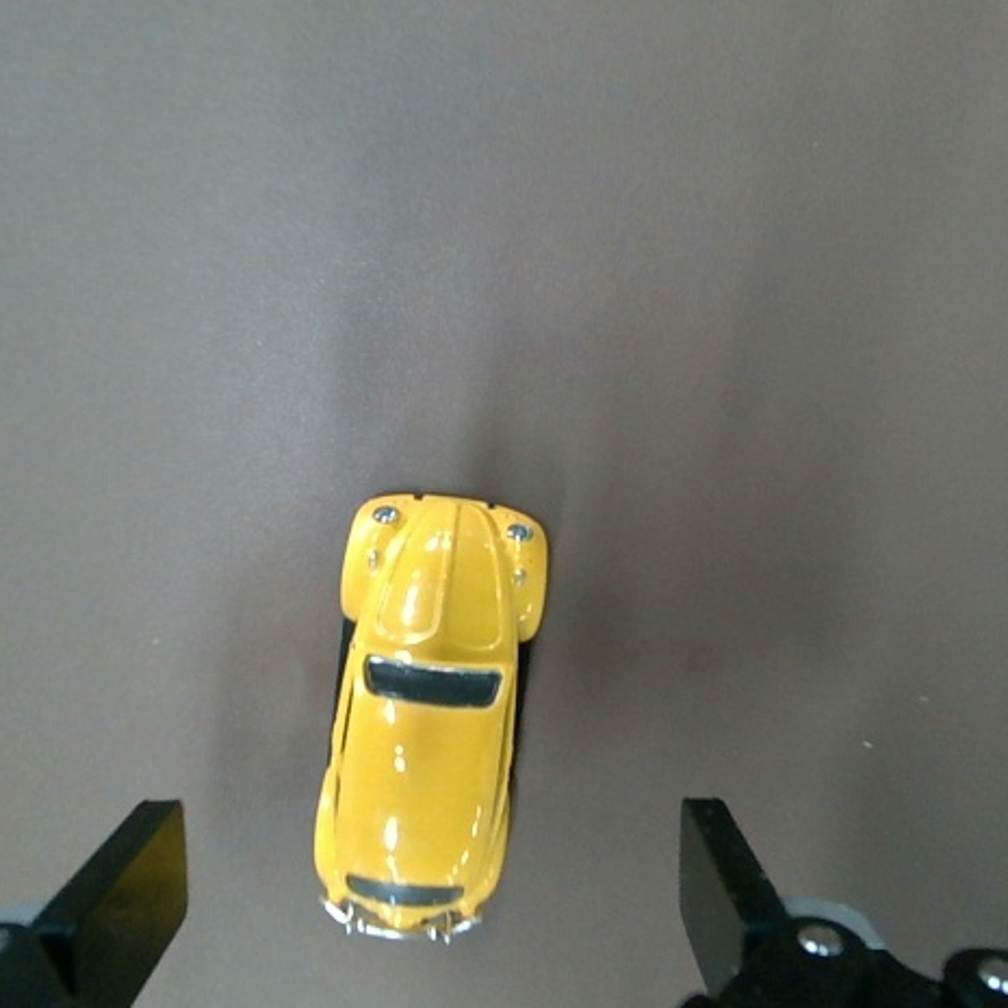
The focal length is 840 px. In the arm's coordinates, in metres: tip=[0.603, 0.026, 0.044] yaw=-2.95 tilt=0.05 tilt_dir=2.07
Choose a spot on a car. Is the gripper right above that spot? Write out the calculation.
Car: at (425, 716)
Where the gripper would land: (438, 775)
Gap right in the picture ≈ -0.002 m
Gap up in the picture ≈ 0.013 m
Picture right, in the arm's axes = (cos(yaw), sin(yaw)) = (cos(-2.95), sin(-2.95)) = (-0.982, -0.190)
Picture up, in the arm's axes = (-sin(yaw), cos(yaw)) = (0.190, -0.982)
Move = gap right × picture right + gap up × picture up = -0.002 × (-0.982, -0.190) + 0.013 × (0.190, -0.982) = (0.004, -0.012) m
New position = tip + move = (0.603, 0.026) + (0.004, -0.012) = (0.607, 0.014) m
Distance to move = √(0.004² + (-0.012)²) = 0.013 m
Lined up (within 0.02 m)? 0.013 < 0.02, so yes
